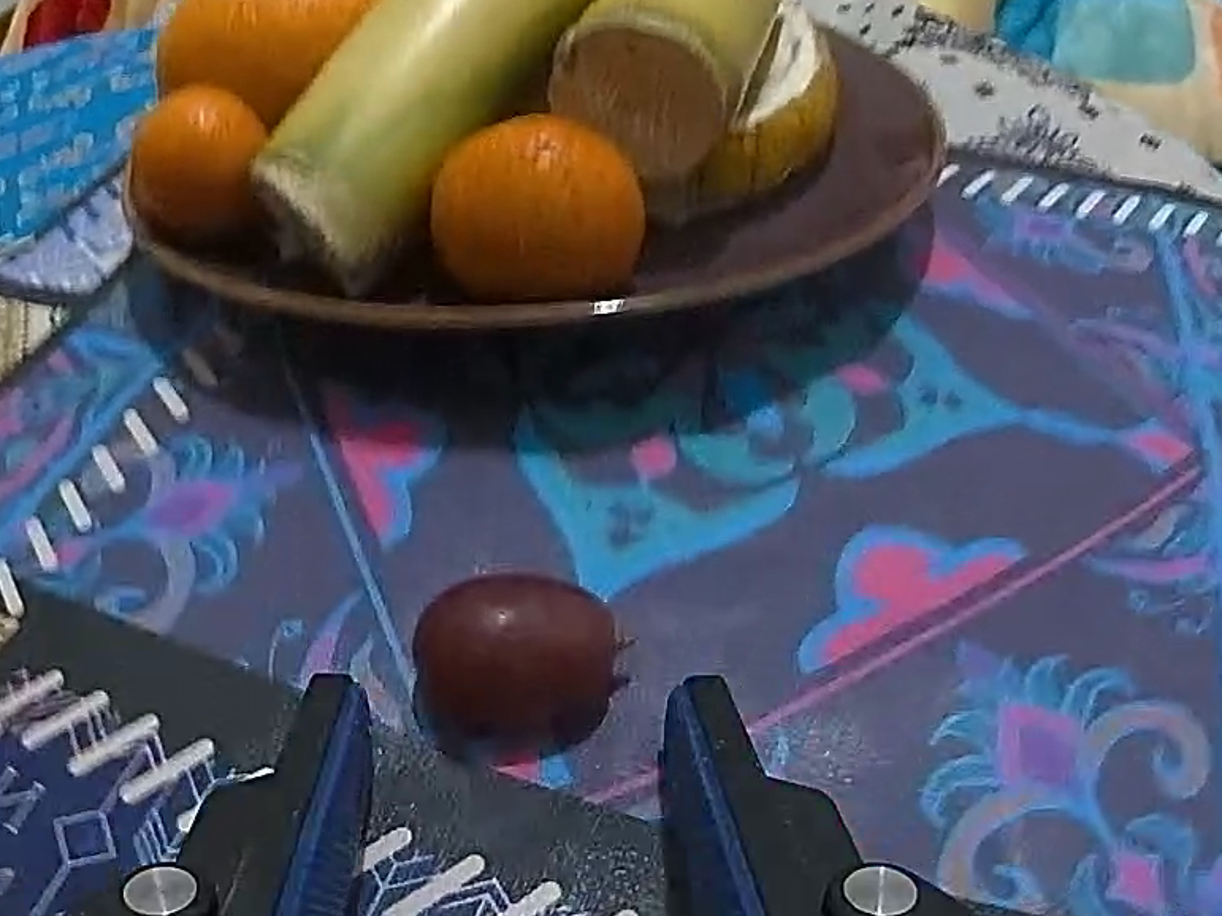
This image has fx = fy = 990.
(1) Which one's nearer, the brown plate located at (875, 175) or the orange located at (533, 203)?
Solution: orange
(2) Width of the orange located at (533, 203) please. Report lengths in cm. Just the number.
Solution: 4
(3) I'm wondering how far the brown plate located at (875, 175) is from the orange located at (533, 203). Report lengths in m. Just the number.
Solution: 0.09
